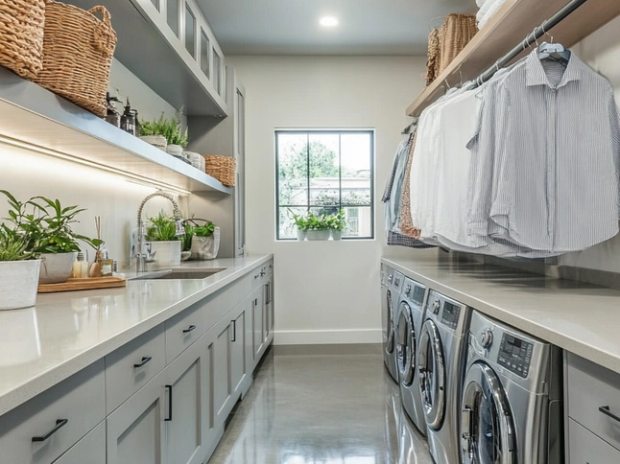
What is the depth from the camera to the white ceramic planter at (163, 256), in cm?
397.1
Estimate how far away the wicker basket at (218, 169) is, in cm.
485.9
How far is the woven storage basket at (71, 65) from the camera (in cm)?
185.4
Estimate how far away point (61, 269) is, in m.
2.299
